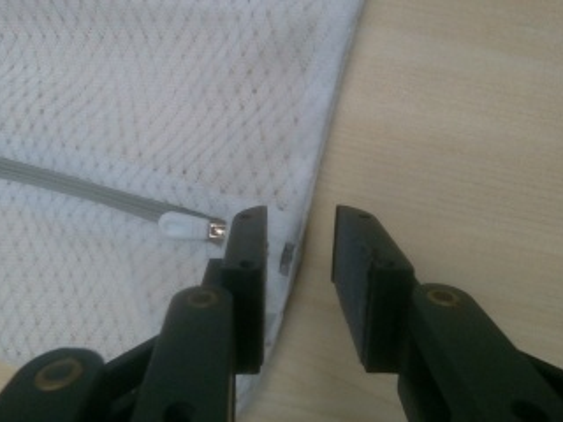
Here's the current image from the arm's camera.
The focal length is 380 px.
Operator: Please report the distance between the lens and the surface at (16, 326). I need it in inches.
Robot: It's 6.4 inches away.
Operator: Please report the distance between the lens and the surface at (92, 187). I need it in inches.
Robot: It's 6.1 inches away.
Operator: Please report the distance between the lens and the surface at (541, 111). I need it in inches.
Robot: It's 5.3 inches away.
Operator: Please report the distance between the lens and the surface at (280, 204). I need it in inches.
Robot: It's 5.4 inches away.
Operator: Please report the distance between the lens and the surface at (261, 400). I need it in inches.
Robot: It's 6.0 inches away.
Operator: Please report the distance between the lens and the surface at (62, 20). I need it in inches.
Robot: It's 6.2 inches away.
